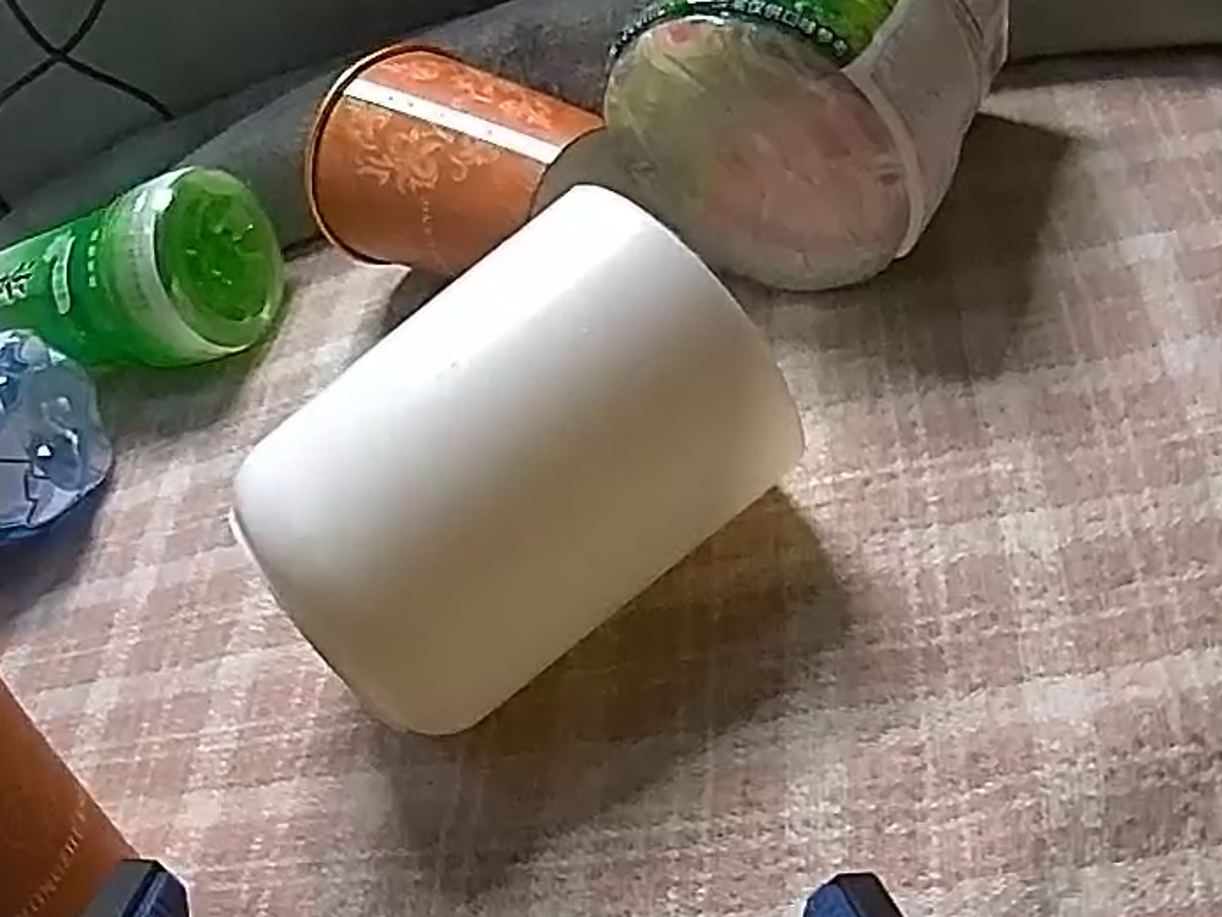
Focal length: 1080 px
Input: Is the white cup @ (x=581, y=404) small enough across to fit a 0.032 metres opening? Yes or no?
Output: No
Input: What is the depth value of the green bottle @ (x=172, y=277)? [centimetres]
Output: 31 centimetres
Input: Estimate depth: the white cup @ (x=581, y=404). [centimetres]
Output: 18 centimetres
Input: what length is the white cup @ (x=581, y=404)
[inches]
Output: 4 inches
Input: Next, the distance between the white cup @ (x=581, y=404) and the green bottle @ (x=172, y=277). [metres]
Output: 0.19 metres
